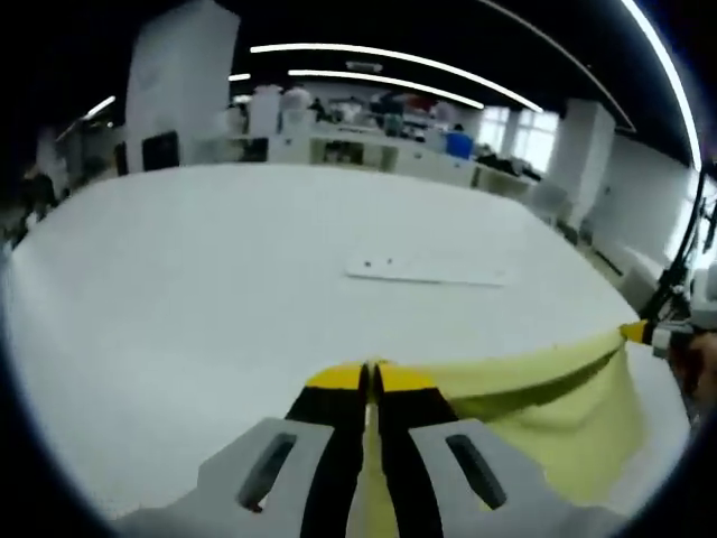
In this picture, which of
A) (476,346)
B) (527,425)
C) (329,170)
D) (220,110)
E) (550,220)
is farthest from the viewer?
(550,220)

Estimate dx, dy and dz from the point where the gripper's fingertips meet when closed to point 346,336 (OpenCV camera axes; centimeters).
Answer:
(-1.7, 2.0, 9.6)

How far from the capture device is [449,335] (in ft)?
0.77

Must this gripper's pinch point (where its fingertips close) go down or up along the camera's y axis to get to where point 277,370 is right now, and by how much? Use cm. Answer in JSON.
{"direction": "down", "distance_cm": 4.0}

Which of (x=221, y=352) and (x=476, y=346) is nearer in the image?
(x=221, y=352)

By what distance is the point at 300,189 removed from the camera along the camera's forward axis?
21.82 inches

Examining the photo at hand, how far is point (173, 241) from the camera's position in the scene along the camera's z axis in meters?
0.30

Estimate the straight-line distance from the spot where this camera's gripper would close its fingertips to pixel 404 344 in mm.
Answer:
107

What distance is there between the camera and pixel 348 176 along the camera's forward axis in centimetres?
71.7

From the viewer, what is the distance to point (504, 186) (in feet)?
8.13

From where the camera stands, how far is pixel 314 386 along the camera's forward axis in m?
0.09

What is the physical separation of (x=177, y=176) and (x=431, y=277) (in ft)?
2.96

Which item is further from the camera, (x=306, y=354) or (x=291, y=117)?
(x=291, y=117)

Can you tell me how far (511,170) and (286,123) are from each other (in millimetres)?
2342

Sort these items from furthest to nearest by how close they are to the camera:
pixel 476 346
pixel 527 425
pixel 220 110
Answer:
pixel 220 110, pixel 476 346, pixel 527 425

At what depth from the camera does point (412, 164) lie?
201.2 cm

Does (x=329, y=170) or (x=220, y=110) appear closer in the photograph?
(x=329, y=170)

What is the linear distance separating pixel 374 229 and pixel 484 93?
670.2 centimetres

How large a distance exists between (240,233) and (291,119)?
6.160 ft

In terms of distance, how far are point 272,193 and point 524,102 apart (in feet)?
20.03

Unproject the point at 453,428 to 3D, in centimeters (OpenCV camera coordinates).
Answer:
(2.7, 5.1, 5.7)

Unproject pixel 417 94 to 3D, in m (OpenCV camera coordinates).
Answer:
(1.313, -4.401, 5.005)

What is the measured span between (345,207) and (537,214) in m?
2.27

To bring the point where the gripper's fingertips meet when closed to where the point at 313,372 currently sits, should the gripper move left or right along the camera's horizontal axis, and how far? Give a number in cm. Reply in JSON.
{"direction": "left", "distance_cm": 4.2}

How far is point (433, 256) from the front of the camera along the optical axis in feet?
1.22

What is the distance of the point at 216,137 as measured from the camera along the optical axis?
1.68 metres

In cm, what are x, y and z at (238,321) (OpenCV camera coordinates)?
(-13.0, 5.8, 21.0)
